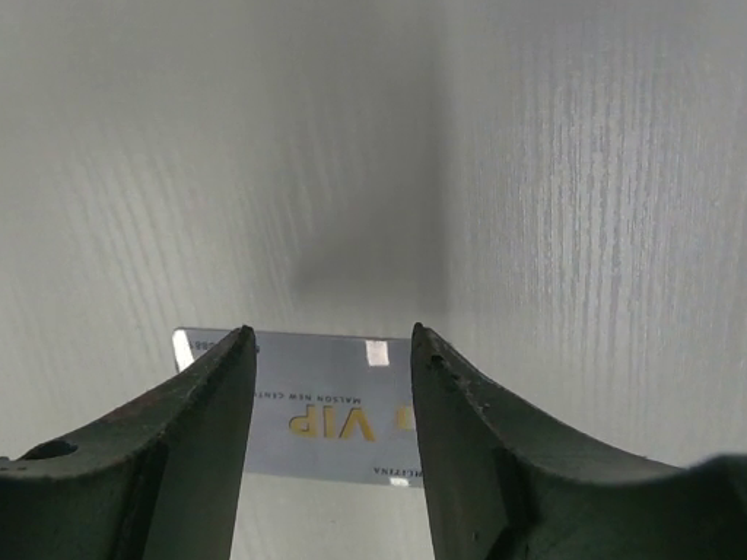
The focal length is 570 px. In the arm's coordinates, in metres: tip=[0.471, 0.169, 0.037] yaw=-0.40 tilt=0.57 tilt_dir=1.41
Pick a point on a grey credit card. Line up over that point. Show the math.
Grey credit card: at (333, 401)
Spot straight below the gripper: (341, 315)
Offset right in the image: about -0.002 m
Offset up in the image: about -0.030 m
Image right, in the arm's axes = (cos(yaw), sin(yaw)) = (cos(-0.40), sin(-0.40)) = (0.921, -0.389)
Image up, in the arm's axes = (-sin(yaw), cos(yaw)) = (0.389, 0.921)
Move = offset right * image right + offset up * image up = -0.002 * (0.921, -0.389) + (-0.030) * (0.389, 0.921) = (-0.014, -0.027) m
New position = tip + move = (0.471, 0.169) + (-0.014, -0.027) = (0.457, 0.142) m
Length of the move = sqrt((-0.014)^2 + (-0.027)^2) = 0.030 m
Lined up to begin with (within 0.02 m)? 0.030 >= 0.02, so no
